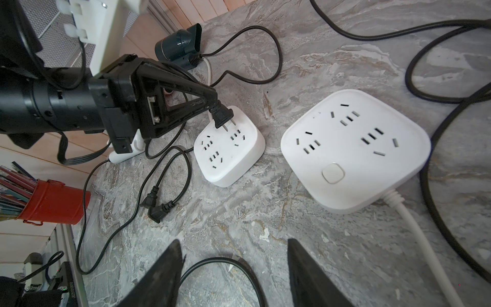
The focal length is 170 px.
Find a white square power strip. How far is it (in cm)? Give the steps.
Location: (229, 149)
Opposite edges: (201, 170), (254, 125)
Size in pixels = √((254 − 201)² + (170 − 125)²) = 70 px
Real size ≈ 9.7 cm
Distance = focal length × real size / size in pixels = 170 × 9.7 / 70 = 23.6 cm
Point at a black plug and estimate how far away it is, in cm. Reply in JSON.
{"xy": [149, 203], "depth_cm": 31.0}
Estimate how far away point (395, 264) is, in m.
0.134
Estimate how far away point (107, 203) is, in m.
0.429
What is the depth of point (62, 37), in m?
0.448
